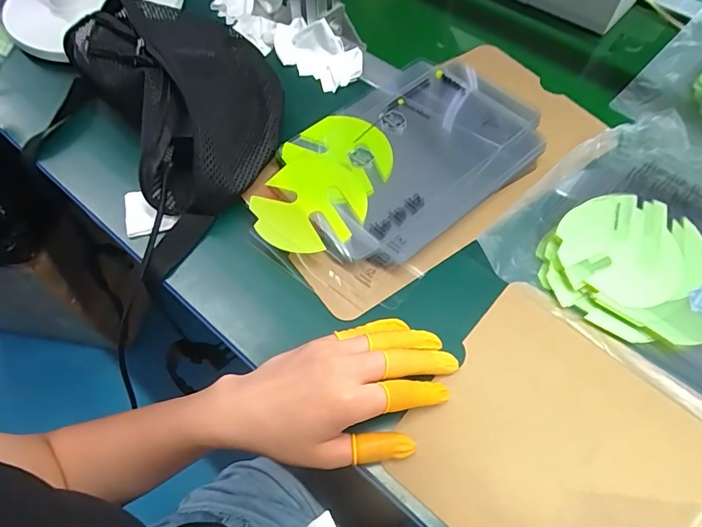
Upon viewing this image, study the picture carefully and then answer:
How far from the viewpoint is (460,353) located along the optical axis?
13.27 inches

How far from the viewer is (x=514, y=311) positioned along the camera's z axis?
35.4cm

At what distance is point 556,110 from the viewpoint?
478 mm

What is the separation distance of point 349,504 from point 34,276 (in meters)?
0.695

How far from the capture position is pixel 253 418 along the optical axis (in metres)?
0.278

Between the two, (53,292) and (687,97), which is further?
(53,292)

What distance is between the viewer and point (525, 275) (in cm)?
37.8

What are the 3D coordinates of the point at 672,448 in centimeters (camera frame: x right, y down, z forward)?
(22.0, 12.7, 30.5)

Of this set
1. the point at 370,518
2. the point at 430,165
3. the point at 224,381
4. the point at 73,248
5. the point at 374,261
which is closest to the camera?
the point at 224,381

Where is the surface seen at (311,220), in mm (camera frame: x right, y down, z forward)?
(-33, -35, 371)

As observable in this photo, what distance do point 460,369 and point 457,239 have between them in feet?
0.372

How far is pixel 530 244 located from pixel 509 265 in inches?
1.14

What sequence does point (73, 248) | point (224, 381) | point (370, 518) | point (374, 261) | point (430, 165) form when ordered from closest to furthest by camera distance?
point (224, 381) < point (374, 261) < point (430, 165) < point (370, 518) < point (73, 248)

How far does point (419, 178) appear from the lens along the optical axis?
39.5cm

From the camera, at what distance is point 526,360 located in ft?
1.103

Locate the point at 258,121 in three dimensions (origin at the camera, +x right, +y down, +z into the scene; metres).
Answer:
(-0.088, -0.133, 0.431)

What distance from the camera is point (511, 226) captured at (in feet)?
1.269

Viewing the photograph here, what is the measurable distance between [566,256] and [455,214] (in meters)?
0.093

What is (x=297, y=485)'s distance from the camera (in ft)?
1.459

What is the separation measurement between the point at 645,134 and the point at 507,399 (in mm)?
297

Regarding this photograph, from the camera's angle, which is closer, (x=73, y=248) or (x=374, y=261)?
(x=374, y=261)

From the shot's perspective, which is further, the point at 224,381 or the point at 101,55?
the point at 101,55

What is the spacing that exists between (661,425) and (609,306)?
8.9 cm
